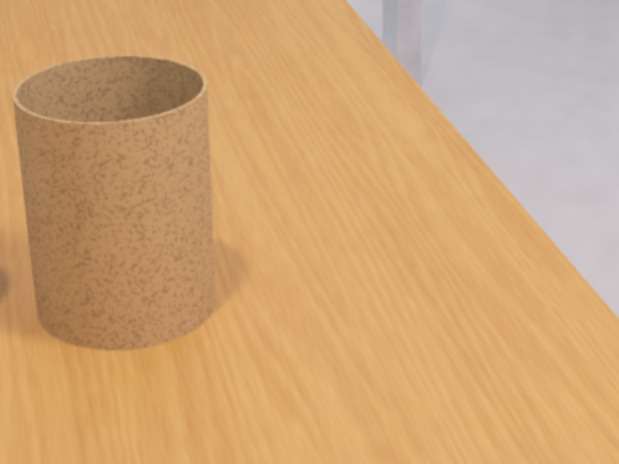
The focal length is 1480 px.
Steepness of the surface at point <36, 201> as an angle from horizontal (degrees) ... 89°
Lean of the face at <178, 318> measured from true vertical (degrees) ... 1°
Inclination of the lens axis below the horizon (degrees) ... 26°
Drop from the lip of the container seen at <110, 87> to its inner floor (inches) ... 4 inches
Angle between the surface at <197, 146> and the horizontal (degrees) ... 90°
